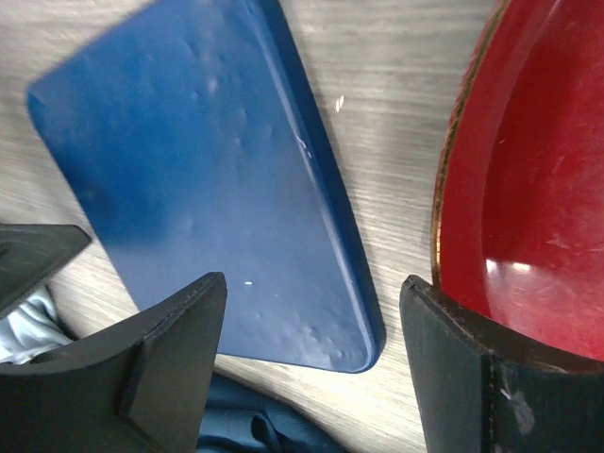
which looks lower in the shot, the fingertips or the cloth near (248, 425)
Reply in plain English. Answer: In the shot, the cloth near (248, 425) appears lower than the fingertips.
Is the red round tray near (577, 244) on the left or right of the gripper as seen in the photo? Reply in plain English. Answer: That's right.
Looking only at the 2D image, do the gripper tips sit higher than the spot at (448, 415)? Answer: Yes.
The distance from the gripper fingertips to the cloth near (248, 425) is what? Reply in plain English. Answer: The cloth near (248, 425) is 15.0 cm away.
